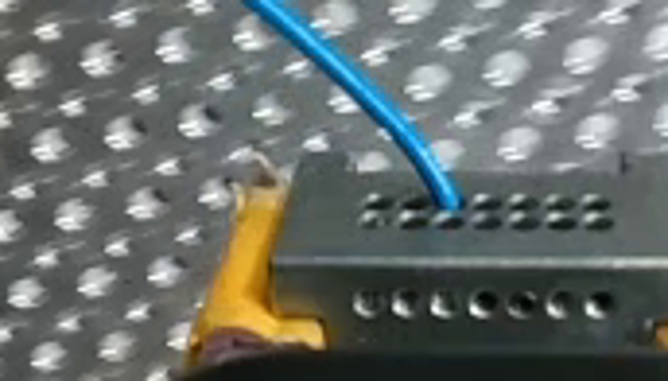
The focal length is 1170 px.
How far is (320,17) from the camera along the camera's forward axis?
0.32m

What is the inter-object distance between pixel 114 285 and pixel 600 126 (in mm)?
153

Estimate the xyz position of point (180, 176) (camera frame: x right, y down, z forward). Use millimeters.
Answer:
(-44, -4, 346)

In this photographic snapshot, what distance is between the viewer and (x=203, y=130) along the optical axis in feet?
1.11

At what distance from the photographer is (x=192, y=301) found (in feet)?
1.18

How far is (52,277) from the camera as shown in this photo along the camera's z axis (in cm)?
36.6

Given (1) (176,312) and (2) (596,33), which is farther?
(1) (176,312)

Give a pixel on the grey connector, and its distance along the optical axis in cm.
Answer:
[479,274], 11.9 cm

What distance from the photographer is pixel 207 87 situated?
334 mm

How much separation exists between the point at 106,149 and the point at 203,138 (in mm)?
29

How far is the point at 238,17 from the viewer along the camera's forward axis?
0.33 meters

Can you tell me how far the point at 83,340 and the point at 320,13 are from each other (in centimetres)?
12.9

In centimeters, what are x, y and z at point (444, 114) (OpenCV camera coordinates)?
(3.1, -2.1, 32.4)

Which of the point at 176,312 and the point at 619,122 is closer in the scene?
the point at 619,122

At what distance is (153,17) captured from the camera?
1.086 ft

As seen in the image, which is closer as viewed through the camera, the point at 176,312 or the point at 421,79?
the point at 421,79

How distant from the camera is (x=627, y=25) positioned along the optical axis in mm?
304

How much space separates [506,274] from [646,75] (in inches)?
8.09
